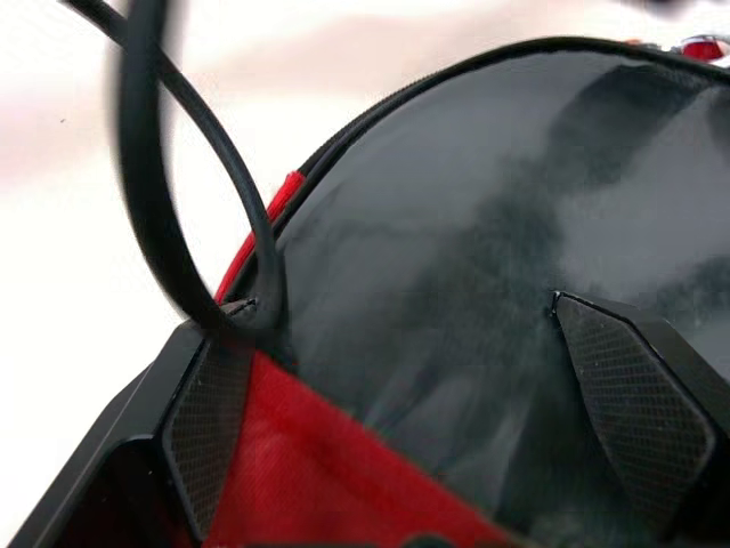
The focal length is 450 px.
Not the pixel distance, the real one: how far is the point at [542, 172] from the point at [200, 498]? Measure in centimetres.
About 11.1 cm.
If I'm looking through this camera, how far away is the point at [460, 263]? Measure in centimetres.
About 10.9 cm.
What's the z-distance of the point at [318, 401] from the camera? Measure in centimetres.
About 8.9 cm.
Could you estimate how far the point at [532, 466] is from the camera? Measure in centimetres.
About 8.8 cm.
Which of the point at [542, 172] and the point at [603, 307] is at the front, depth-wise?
The point at [603, 307].
